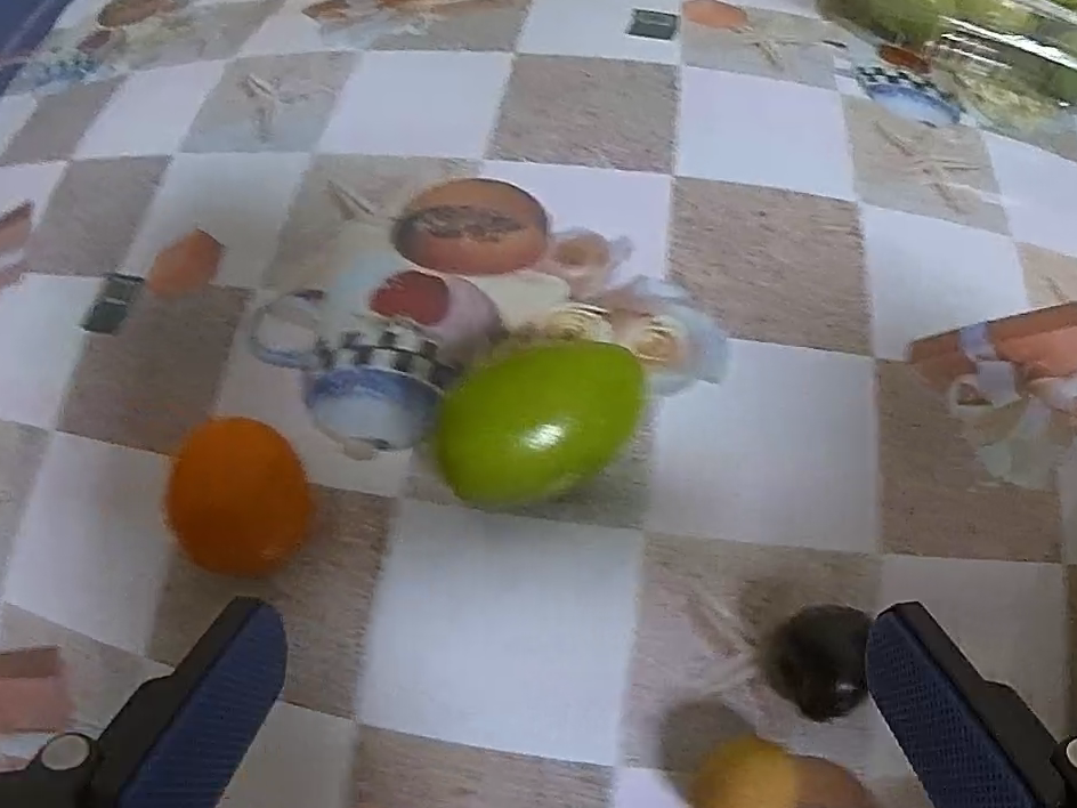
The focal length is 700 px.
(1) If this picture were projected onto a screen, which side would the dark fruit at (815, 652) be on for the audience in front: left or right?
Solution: Right.
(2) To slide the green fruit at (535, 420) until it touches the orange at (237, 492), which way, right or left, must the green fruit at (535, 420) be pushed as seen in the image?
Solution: Left.
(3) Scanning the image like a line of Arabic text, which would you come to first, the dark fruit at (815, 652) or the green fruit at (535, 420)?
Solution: The dark fruit.
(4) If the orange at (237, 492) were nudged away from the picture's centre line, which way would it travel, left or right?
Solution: Left.
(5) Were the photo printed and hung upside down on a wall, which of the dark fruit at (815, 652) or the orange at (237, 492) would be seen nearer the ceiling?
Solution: The dark fruit.
